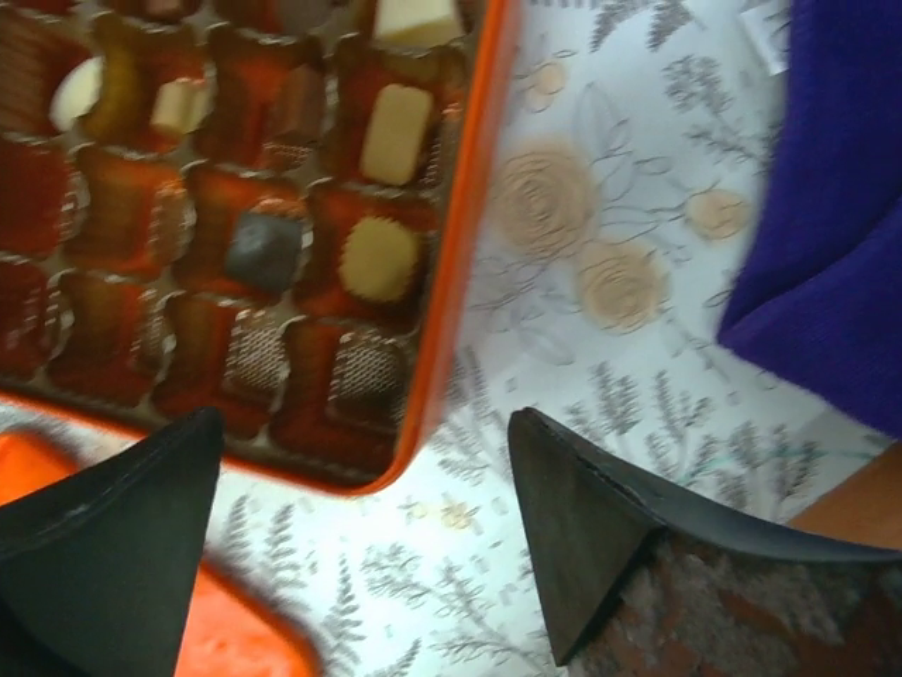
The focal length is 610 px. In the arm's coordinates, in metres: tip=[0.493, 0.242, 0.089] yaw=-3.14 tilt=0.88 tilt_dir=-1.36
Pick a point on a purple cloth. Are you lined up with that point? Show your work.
Purple cloth: pixel (842, 316)
Where the gripper would land if lowered straight down: (420, 389)
Gap right in the image ~ 0.128 m
Gap up in the image ~ 0.025 m
Image right, in the arm's axes = (cos(yaw), sin(yaw)) = (cos(-3.14), sin(-3.14)) = (-1.000, -0.002)
Image up, in the arm's axes = (-sin(yaw), cos(yaw)) = (0.002, -1.000)
Move = gap right * image right + gap up * image up = 0.128 * (-1.000, -0.002) + 0.025 * (0.002, -1.000) = (-0.128, -0.025) m
Target = tip + move = (0.493, 0.242) + (-0.128, -0.025) = (0.365, 0.217) m
Distance to move = sqrt((-0.128)**2 + (-0.025)**2) = 0.130 m
Lined up (within 0.02 m)? 0.130 >= 0.02, so no
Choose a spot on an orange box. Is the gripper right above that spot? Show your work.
Orange box: pixel (40, 246)
Where the gripper would land if lowered straight down: (420, 389)
Gap right in the image ~ -0.135 m
Gap up in the image ~ 0.053 m
Image right, in the arm's axes = (cos(yaw), sin(yaw)) = (cos(-3.14), sin(-3.14)) = (-1.000, -0.002)
Image up, in the arm's axes = (-sin(yaw), cos(yaw)) = (0.002, -1.000)
Move = gap right * image right + gap up * image up = -0.135 * (-1.000, -0.002) + 0.053 * (0.002, -1.000) = (0.135, -0.053) m
Target = tip + move = (0.493, 0.242) + (0.135, -0.053) = (0.628, 0.189) m
Distance to move = sqrt(0.135**2 + (-0.053)**2) = 0.145 m
Lined up (within 0.02 m)? 0.145 >= 0.02, so no
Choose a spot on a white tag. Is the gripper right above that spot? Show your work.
White tag: pixel (774, 41)
Where the gripper would land if lowered straight down: (420, 389)
Gap right in the image ~ 0.115 m
Gap up in the image ~ 0.113 m
Image right, in the arm's axes = (cos(yaw), sin(yaw)) = (cos(-3.14), sin(-3.14)) = (-1.000, -0.002)
Image up, in the arm's axes = (-sin(yaw), cos(yaw)) = (0.002, -1.000)
Move = gap right * image right + gap up * image up = 0.115 * (-1.000, -0.002) + 0.113 * (0.002, -1.000) = (-0.115, -0.113) m
Target = tip + move = (0.493, 0.242) + (-0.115, -0.113) = (0.378, 0.129) m
Distance to move = sqrt((-0.115)**2 + (-0.113)**2) = 0.161 m
Lined up (within 0.02 m)? 0.161 >= 0.02, so no
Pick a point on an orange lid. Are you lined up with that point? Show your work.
Orange lid: pixel (240, 642)
Where the gripper would land if lowered straight down: (420, 389)
Gap right in the image ~ -0.073 m
Gap up in the image ~ -0.104 m
Image right, in the arm's axes = (cos(yaw), sin(yaw)) = (cos(-3.14), sin(-3.14)) = (-1.000, -0.002)
Image up, in the arm's axes = (-sin(yaw), cos(yaw)) = (0.002, -1.000)
Move = gap right * image right + gap up * image up = -0.073 * (-1.000, -0.002) + (-0.104) * (0.002, -1.000) = (0.073, 0.104) m
Target = tip + move = (0.493, 0.242) + (0.073, 0.104) = (0.566, 0.346) m
Distance to move = sqrt(0.073**2 + 0.104**2) = 0.127 m
Lined up (within 0.02 m)? 0.127 >= 0.02, so no
